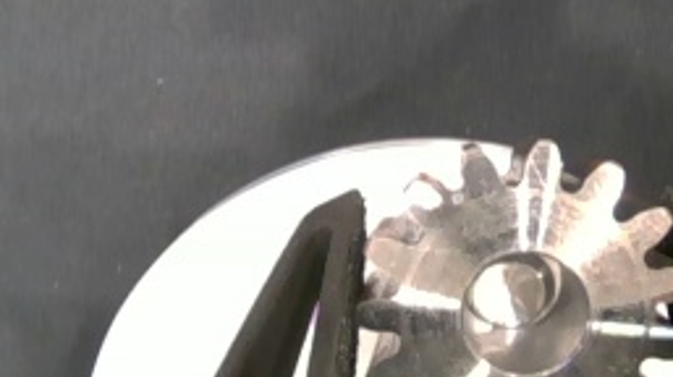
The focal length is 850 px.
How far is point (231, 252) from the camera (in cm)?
15.5
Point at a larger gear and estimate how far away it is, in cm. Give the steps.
Pixel: (519, 291)
Endpoints: (371, 294), (661, 318)
Apparent size = √((661 − 371)² + (318 − 294)²) = 291 px
True size ≈ 3.5 cm
Depth = focal length × true size / apparent size = 850 × 3.5 / 291 = 10.2 cm
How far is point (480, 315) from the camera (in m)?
0.104
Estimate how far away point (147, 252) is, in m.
0.160
